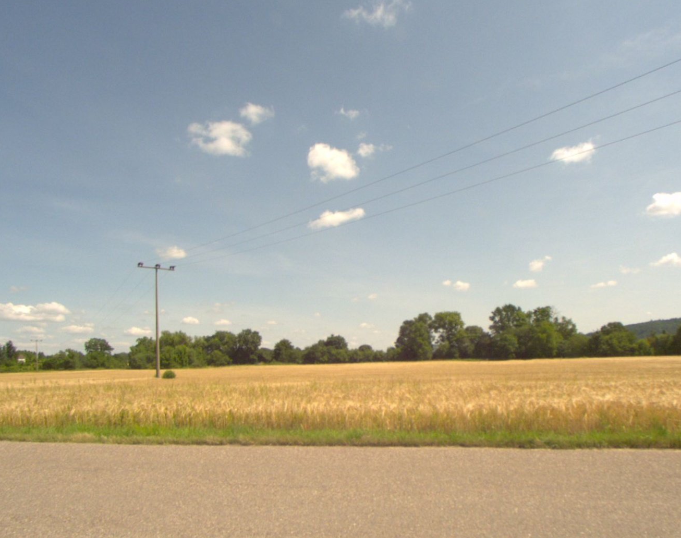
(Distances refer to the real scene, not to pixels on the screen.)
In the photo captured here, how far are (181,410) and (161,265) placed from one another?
1832 inches

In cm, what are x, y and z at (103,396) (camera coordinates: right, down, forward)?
(-739, 403, 1472)

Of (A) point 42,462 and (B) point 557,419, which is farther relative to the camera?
(B) point 557,419

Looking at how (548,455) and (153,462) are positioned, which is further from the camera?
(153,462)

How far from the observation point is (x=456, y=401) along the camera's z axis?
1068cm

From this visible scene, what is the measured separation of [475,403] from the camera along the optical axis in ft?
33.7

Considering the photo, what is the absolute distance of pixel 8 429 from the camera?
11107mm

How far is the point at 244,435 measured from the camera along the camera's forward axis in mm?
8606

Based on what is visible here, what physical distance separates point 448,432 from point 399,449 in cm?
172

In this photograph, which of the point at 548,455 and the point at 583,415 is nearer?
the point at 548,455

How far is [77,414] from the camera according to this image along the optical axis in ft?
35.1

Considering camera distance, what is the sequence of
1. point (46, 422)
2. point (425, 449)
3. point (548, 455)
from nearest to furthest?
point (548, 455), point (425, 449), point (46, 422)

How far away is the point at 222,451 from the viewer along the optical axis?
7927 mm

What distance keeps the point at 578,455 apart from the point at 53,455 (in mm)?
8644

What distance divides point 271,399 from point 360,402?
9.95 ft

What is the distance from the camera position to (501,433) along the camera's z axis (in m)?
8.21

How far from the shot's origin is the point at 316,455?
7.43m

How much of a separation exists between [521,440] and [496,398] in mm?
2749

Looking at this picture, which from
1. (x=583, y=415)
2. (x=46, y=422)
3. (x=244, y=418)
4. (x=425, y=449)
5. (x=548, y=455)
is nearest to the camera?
(x=548, y=455)

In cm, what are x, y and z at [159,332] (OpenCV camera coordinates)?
(-1947, 705, 5204)

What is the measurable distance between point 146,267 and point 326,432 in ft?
159

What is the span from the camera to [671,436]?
7599 mm

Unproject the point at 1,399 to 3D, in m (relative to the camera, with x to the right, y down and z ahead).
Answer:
(-10.89, 4.24, 15.28)
